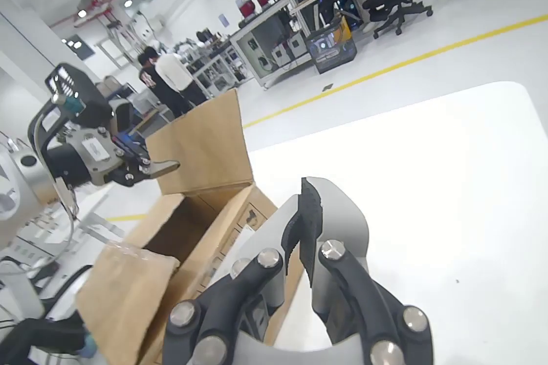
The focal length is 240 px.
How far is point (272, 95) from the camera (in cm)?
338.3
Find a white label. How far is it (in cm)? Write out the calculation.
Pixel: (94, 146)
Endpoints: (88, 139), (104, 160)
Apparent size = sqrt((104 - 88)**2 + (160 - 139)**2) = 26 px
Actual size ~ 3.6 cm
Distance from the camera = focal length * actual size / apparent size = 240 * 3.6 / 26 = 33.2 cm
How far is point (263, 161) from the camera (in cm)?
69.9
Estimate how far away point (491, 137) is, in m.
0.342
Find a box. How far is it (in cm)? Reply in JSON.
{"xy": [211, 197], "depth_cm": 39.7}
